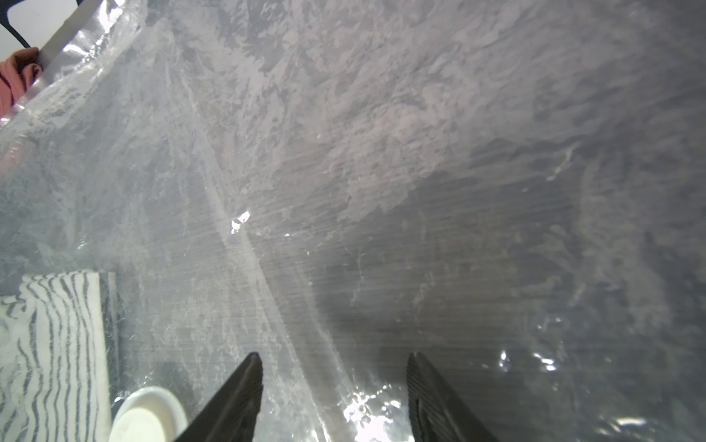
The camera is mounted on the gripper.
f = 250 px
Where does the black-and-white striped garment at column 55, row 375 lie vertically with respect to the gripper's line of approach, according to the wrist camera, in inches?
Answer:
Down: 4.9 in
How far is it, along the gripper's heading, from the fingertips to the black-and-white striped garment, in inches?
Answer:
Approximately 3.0 in
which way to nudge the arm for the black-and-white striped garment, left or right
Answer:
Left
